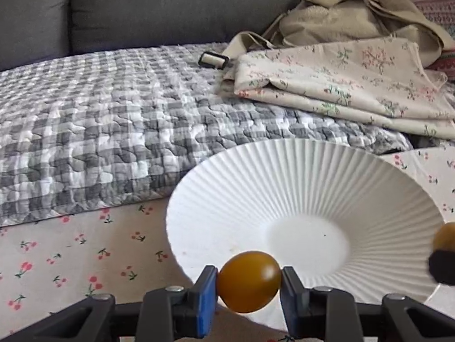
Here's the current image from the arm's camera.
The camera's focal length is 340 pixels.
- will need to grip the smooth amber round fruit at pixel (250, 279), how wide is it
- 1.2 inches
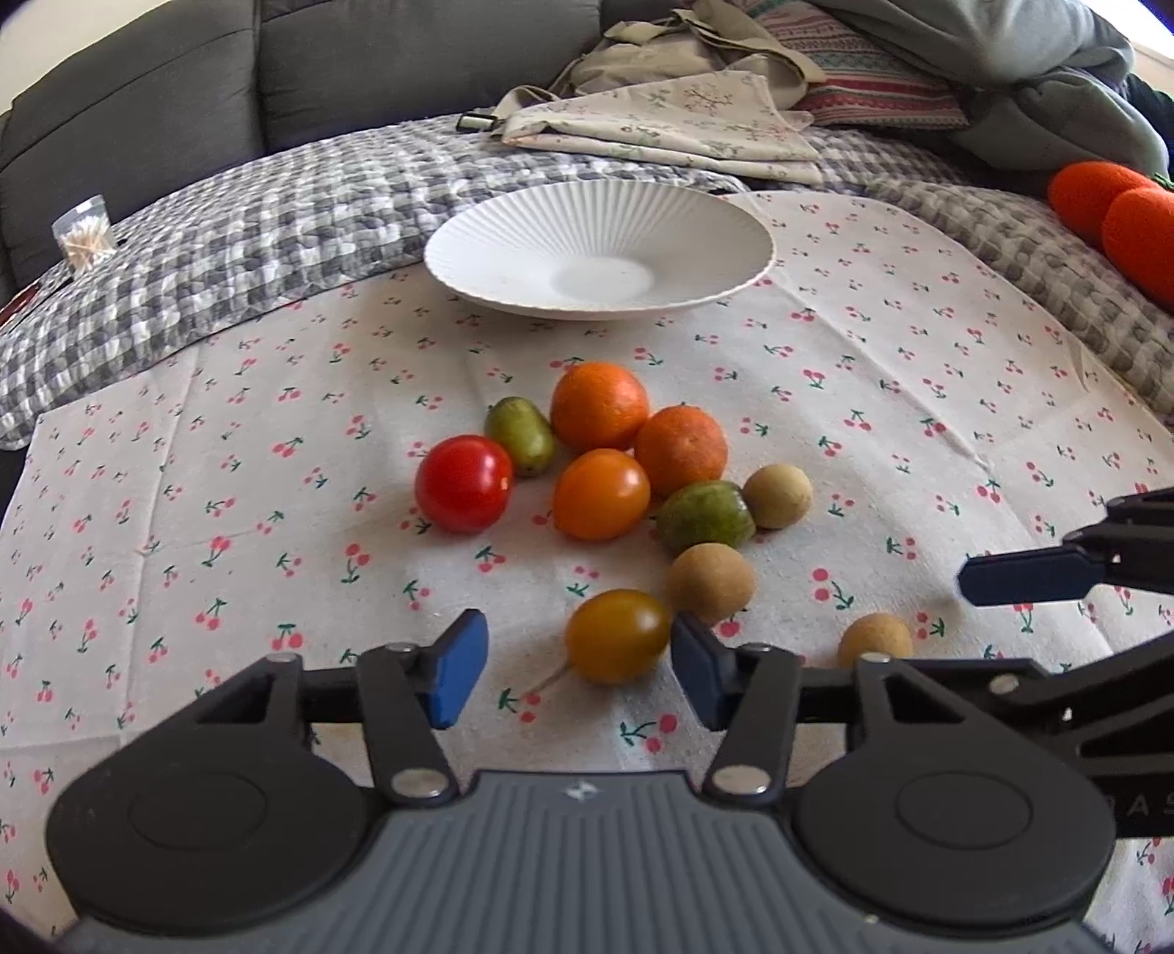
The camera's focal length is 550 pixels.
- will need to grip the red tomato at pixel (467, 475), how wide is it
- 1.4 inches
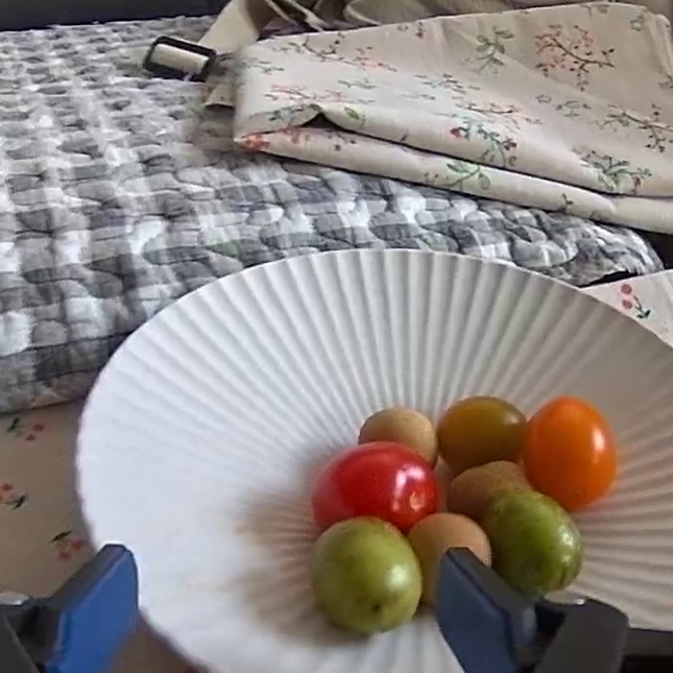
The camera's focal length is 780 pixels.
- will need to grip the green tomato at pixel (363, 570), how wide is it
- 1.1 inches
